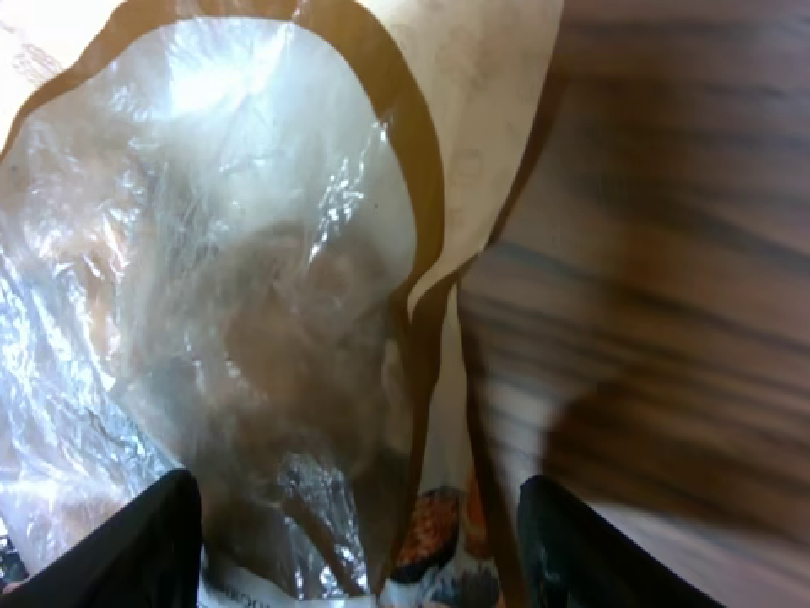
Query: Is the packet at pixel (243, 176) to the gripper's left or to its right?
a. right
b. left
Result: b. left
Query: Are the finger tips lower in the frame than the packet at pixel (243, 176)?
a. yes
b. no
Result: a. yes
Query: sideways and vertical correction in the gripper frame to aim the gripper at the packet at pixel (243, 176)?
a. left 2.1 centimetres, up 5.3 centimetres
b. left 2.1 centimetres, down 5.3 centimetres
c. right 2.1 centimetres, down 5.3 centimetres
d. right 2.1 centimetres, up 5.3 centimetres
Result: a. left 2.1 centimetres, up 5.3 centimetres
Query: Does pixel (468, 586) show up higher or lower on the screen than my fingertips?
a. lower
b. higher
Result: a. lower
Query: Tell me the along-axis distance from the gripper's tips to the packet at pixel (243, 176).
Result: 1.4 centimetres
